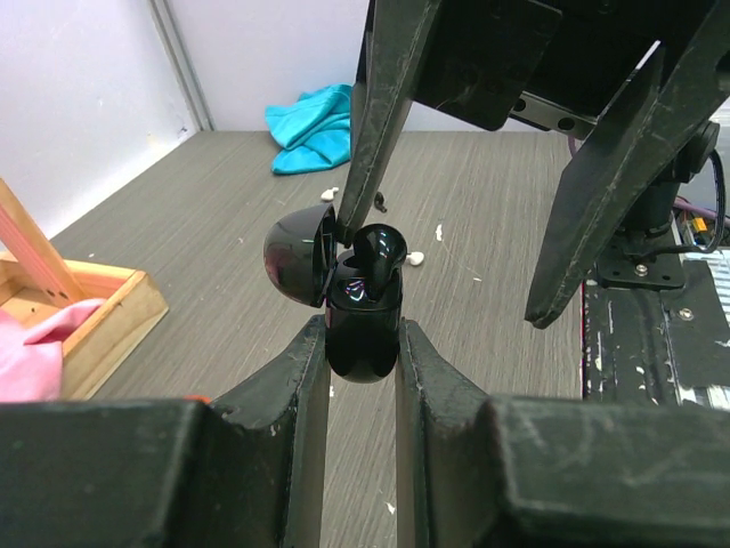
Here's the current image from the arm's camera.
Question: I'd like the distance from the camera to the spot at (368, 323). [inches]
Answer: Depth: 4 inches.

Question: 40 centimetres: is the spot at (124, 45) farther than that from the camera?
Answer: Yes.

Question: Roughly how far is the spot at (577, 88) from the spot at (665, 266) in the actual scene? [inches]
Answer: It's about 13 inches.

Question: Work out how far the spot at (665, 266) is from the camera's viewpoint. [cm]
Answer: Its depth is about 41 centimetres.

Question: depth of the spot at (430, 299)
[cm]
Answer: The camera is 43 centimetres from the spot at (430, 299).

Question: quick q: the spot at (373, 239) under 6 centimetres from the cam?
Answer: No.

